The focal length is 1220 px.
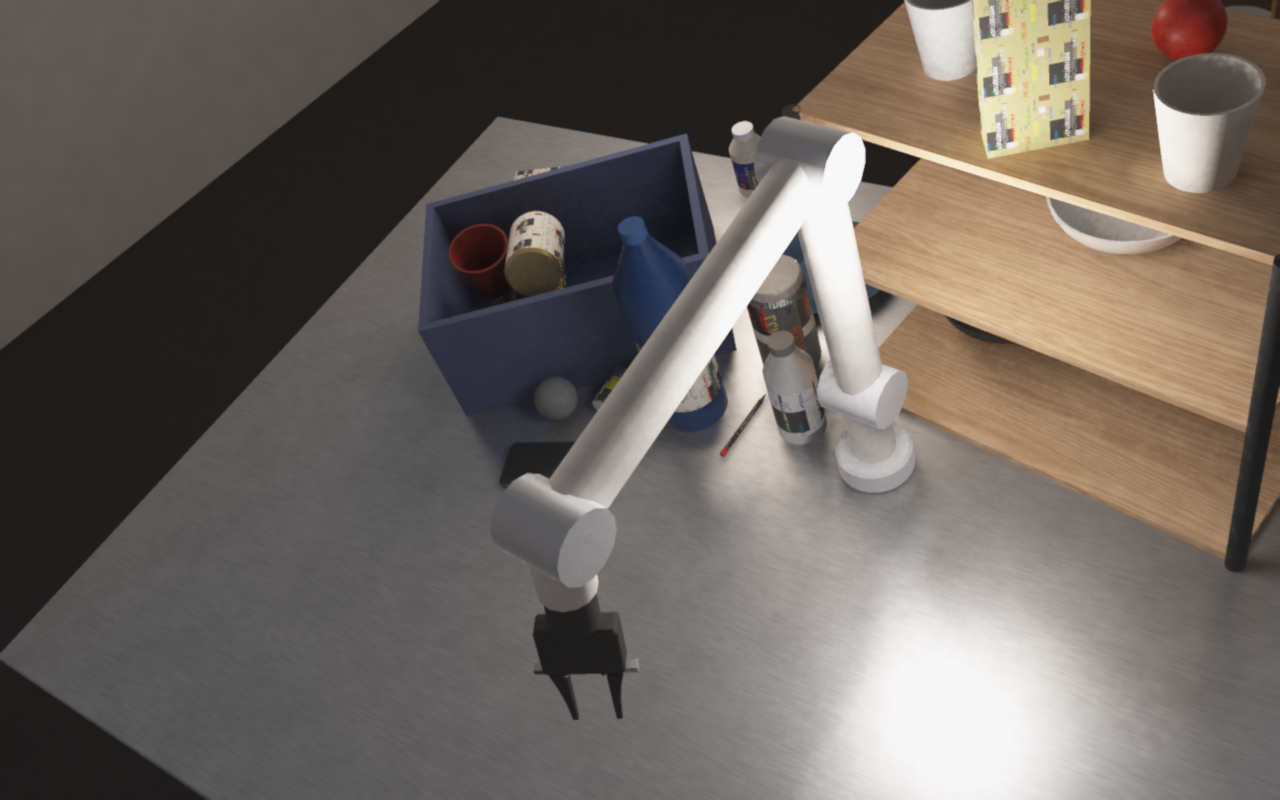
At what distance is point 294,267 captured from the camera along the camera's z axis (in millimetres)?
3458

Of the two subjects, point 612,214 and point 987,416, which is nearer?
point 987,416

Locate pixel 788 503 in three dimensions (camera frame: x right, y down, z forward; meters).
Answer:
(0.174, 0.122, 1.429)

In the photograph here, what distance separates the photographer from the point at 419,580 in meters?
1.499

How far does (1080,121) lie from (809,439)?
53.8 centimetres

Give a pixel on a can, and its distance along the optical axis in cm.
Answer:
(535, 254), 155.4 cm

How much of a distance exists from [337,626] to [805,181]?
2.671 feet

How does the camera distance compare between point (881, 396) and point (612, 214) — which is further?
point (612, 214)

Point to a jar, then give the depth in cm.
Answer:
(784, 309), 145.8 cm

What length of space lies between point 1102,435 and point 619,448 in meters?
0.669

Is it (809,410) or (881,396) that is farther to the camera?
(809,410)

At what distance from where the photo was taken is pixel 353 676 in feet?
4.695

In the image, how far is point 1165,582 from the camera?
4.076 feet

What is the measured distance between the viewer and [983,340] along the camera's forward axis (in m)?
1.460

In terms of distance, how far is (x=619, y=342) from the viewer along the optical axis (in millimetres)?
1583

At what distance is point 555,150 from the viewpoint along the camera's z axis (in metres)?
2.017

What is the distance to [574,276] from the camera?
1.791 m

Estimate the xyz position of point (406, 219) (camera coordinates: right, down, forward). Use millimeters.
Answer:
(-384, -297, 2000)

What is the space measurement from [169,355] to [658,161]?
2131 mm
